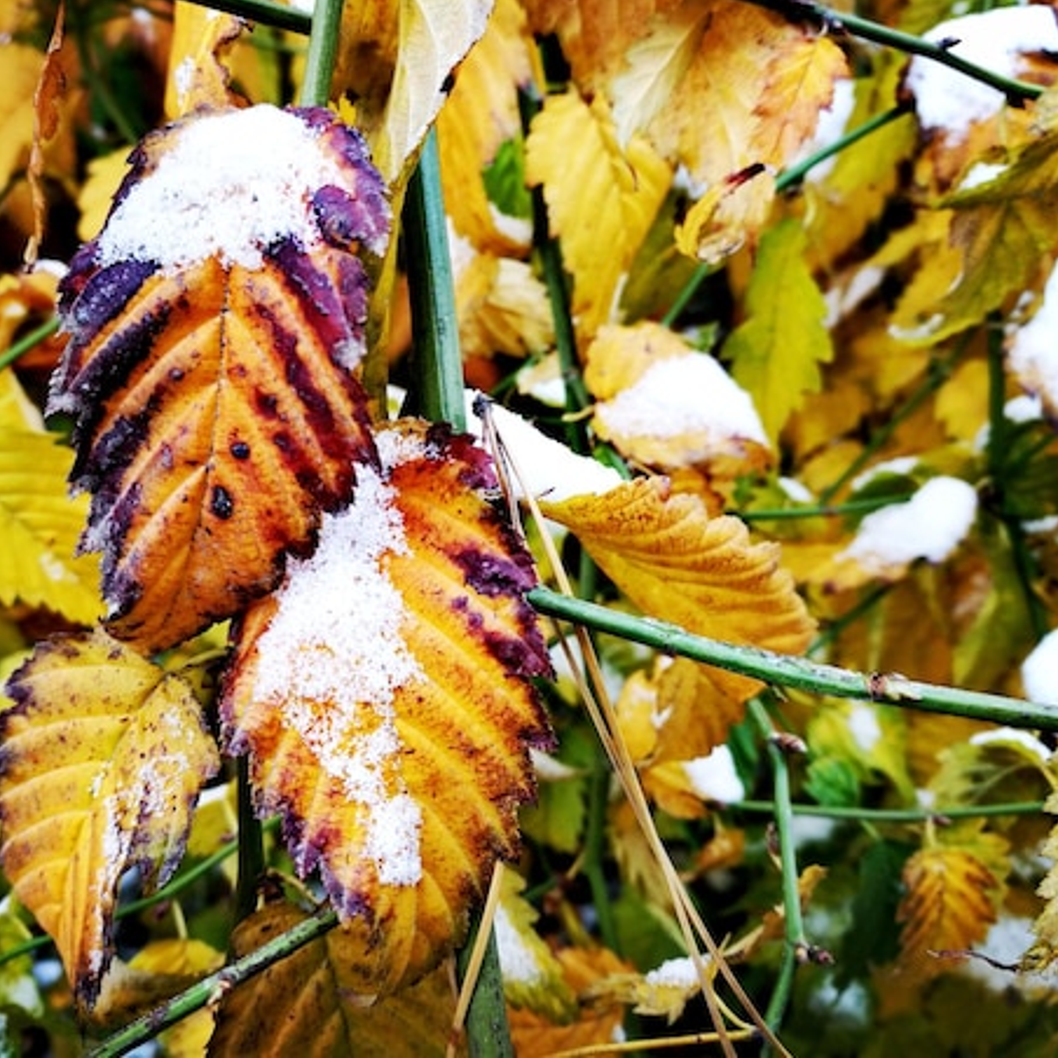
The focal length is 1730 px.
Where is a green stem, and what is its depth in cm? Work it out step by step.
Position in the image: (890, 813)
Edge pixels: (724, 808), (1040, 813)
Apparent size = sqrt((1040 - 724)**2 + (813 - 808)**2) = 316 px
Real size ~ 3.4 cm
Depth = focal length * real size / apparent size = 1730 * 3.4 / 316 = 18.6 cm
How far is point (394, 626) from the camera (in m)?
0.098
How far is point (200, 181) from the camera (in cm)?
9.5
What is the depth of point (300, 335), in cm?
9.2
